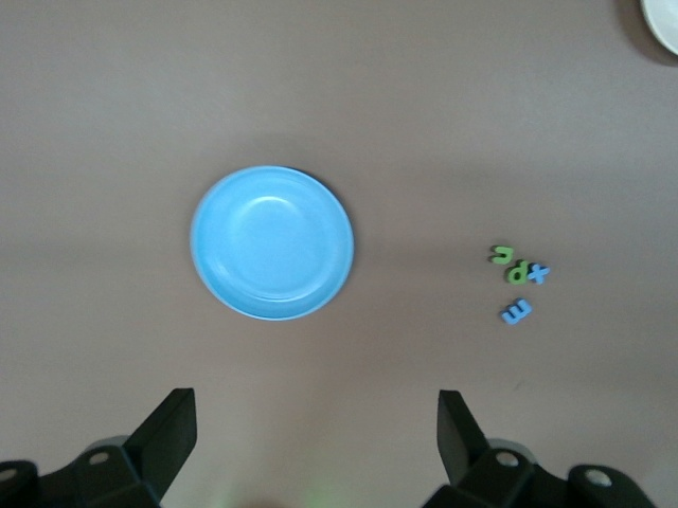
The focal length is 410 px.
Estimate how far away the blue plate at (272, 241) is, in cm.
51.2
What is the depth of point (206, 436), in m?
0.622
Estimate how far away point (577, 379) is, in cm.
60.9
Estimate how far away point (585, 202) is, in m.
0.535
